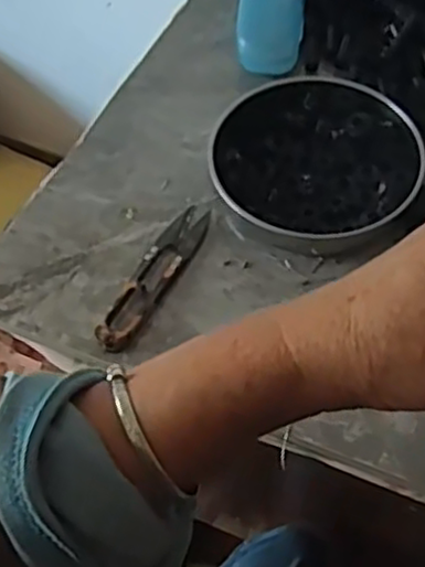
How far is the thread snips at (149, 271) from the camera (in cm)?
46.4
